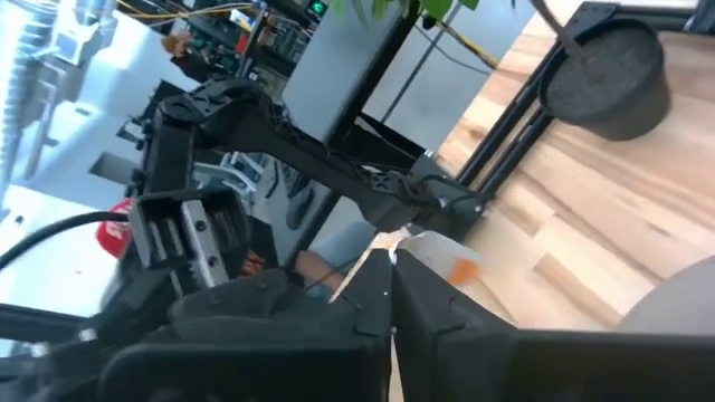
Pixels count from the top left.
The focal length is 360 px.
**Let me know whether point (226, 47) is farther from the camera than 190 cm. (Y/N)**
Y

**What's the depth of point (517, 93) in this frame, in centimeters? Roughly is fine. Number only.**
58

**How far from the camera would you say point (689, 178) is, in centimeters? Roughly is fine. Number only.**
37

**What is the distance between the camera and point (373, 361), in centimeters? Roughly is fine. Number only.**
3

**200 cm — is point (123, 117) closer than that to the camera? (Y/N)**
N

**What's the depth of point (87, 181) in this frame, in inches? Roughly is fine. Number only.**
176

